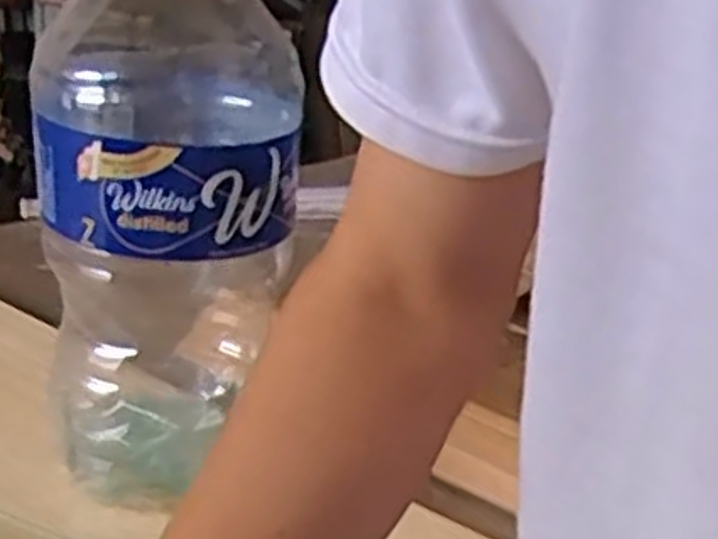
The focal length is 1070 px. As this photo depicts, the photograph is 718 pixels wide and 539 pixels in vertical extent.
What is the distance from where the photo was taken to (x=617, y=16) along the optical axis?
23.9 centimetres

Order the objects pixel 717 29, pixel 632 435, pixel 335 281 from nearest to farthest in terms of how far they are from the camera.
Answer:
1. pixel 717 29
2. pixel 632 435
3. pixel 335 281

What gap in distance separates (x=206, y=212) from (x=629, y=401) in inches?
15.68

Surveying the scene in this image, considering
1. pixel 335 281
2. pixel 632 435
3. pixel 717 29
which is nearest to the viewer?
pixel 717 29

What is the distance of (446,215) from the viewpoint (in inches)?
15.78

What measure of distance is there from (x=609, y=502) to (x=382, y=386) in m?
0.135

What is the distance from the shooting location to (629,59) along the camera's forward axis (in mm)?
241

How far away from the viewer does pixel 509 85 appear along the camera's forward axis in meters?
0.327

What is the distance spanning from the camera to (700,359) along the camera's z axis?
249 millimetres

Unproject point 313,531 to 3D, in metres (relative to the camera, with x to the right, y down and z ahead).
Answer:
(-0.017, 0.098, 0.390)

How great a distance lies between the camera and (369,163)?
1.332ft

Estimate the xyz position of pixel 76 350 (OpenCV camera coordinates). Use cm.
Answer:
(-20.2, 5.9, 75.8)

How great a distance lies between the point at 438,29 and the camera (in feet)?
1.080

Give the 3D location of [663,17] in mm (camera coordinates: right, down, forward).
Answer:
(63, -52, 234)

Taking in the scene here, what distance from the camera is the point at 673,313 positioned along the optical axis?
252 mm

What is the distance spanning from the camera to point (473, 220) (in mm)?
405

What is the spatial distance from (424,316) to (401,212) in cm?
4.0

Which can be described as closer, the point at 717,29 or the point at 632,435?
the point at 717,29

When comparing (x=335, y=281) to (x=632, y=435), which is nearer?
(x=632, y=435)

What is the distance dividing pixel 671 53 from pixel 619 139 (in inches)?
0.87

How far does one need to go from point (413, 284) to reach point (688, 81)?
184 millimetres

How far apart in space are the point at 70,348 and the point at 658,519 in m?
0.562
